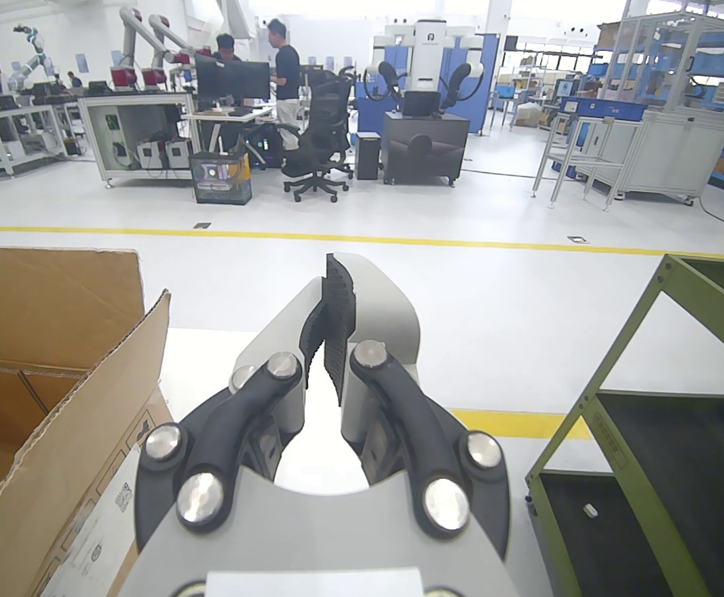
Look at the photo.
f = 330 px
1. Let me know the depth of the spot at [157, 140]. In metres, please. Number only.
2.97
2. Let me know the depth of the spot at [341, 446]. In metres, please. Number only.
0.42
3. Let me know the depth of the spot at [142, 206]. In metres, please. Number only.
2.64
